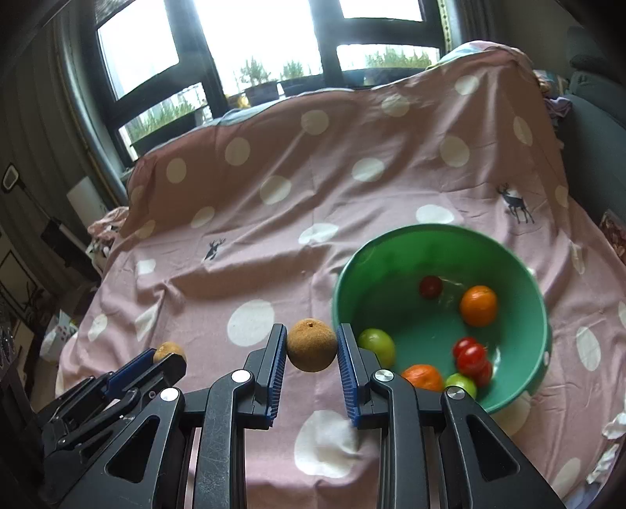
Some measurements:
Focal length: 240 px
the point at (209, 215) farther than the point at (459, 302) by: 0.281 m
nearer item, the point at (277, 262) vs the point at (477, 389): the point at (477, 389)
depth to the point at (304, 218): 0.432 m
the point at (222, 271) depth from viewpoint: 0.342 m
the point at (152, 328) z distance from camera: 0.291 m
